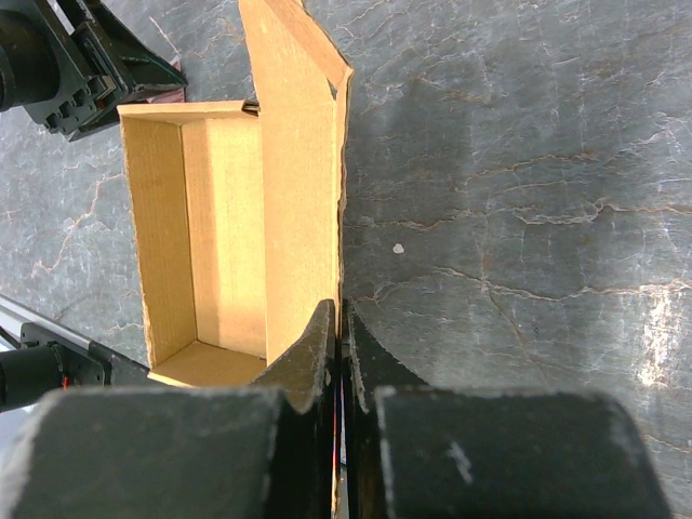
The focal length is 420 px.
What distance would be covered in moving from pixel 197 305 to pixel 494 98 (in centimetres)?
24.7

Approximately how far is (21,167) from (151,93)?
0.358 m

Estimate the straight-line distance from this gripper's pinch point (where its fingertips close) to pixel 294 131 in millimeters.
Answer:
89

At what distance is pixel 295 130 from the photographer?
189mm

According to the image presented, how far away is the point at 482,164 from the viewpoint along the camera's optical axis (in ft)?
0.772

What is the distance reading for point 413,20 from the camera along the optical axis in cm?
25.7

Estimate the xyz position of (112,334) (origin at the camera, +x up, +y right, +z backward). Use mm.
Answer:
(-78, -242, -438)

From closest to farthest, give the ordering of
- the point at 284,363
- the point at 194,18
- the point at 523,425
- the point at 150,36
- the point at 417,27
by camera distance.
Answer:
1. the point at 523,425
2. the point at 284,363
3. the point at 417,27
4. the point at 194,18
5. the point at 150,36

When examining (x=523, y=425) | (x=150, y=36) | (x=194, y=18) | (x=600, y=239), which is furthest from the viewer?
(x=150, y=36)

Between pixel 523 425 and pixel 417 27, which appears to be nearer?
pixel 523 425

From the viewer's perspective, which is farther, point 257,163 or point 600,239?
point 257,163

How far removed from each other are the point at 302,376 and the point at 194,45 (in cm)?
37.2

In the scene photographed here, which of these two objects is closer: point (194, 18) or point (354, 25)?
point (354, 25)

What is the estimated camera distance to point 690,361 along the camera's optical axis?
0.187 metres

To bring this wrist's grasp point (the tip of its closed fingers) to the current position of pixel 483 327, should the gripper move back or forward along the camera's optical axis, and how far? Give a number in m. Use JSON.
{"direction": "forward", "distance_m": 0.086}

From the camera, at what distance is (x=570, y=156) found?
0.212 meters

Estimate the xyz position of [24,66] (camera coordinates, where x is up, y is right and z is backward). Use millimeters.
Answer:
(126, -208, -272)

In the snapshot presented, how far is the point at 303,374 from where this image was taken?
8.5 centimetres

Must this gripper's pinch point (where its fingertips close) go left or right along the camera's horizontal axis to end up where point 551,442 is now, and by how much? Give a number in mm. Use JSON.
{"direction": "right", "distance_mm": 18}

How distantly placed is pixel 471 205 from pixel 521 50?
0.282 feet

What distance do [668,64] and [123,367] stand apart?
0.480 m

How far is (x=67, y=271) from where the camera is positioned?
49.0 centimetres

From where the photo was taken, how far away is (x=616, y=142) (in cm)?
20.1

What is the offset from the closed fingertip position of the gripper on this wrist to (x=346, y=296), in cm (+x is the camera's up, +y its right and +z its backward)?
(-0.6, 0.4, -13.4)

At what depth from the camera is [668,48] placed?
0.191 meters

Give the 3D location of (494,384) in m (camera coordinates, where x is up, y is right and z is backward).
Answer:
(-0.069, 0.083, -0.233)

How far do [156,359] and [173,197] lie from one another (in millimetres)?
114
